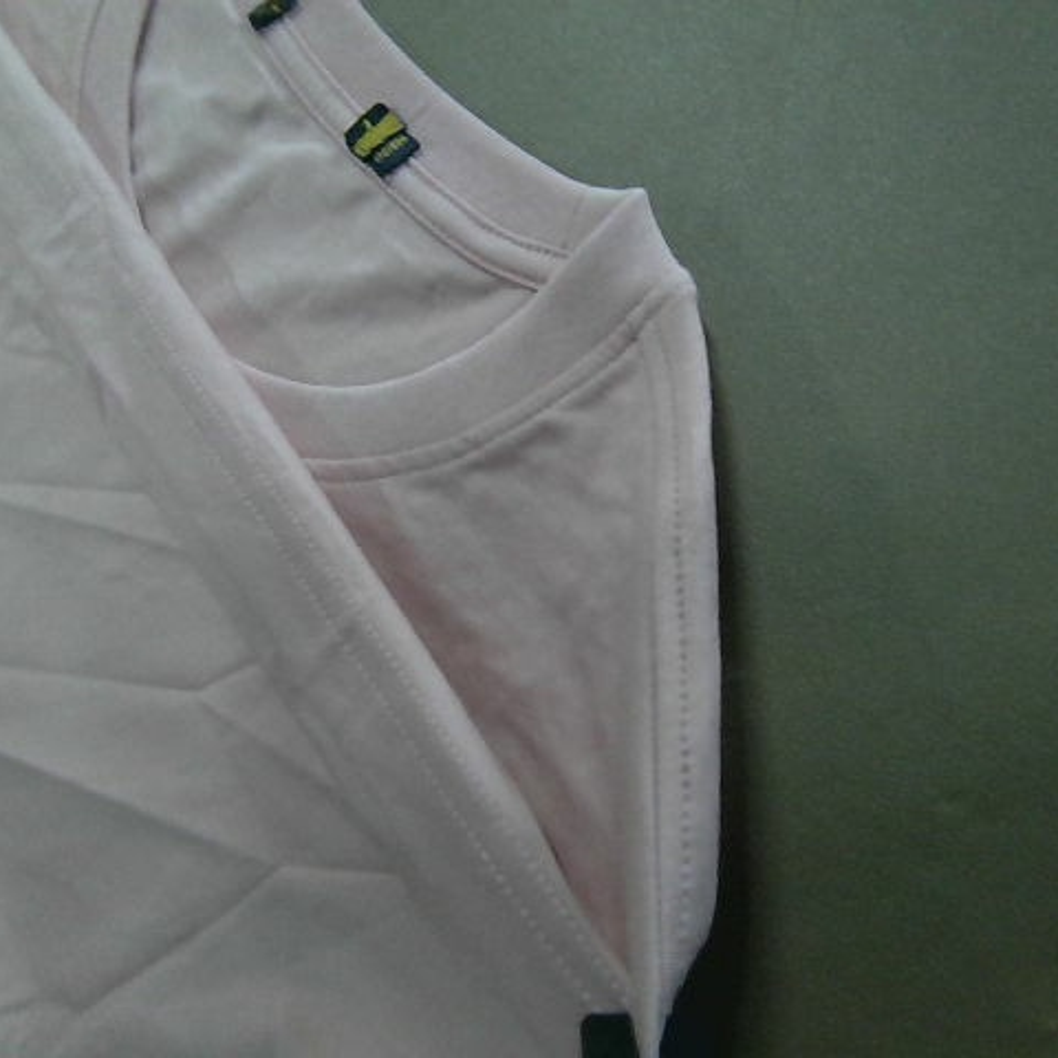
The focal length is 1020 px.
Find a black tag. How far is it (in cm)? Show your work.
Location: (382, 142)
Edge pixels: (363, 159), (400, 121)
Apparent size = sqrt((400 - 363)**2 + (159 - 121)**2) = 53 px
True size ~ 1.2 cm
Distance from the camera = focal length * true size / apparent size = 1020 * 1.2 / 53 = 23.1 cm
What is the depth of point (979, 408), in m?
0.174
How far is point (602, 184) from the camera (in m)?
0.206
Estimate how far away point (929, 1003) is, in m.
0.161
